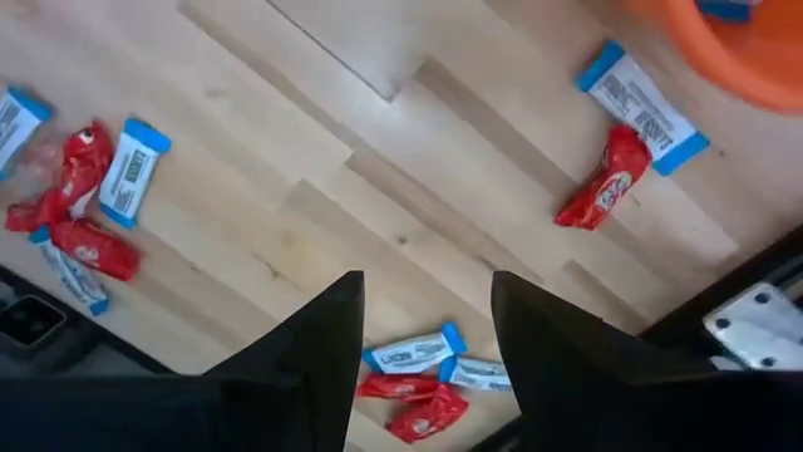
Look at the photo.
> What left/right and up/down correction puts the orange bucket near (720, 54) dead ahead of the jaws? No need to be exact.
10 centimeters right, then 6 centimeters up
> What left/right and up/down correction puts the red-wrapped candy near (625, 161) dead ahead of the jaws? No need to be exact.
14 centimeters right, then 0 centimeters up
